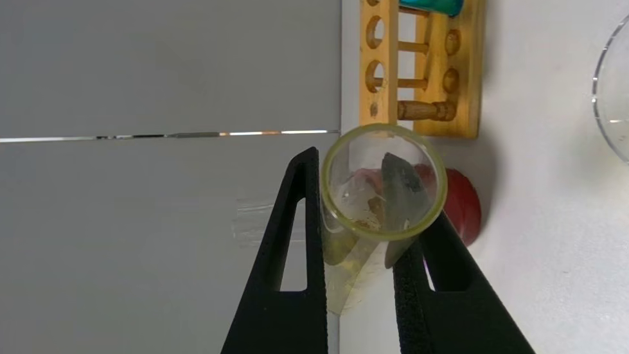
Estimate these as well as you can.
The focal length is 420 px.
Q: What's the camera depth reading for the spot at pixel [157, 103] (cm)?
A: Approx. 42.0 cm
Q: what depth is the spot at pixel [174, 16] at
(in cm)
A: Approx. 41.5 cm
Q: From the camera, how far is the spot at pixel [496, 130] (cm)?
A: Approx. 30.7 cm
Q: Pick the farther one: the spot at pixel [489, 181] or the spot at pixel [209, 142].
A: The spot at pixel [209, 142]
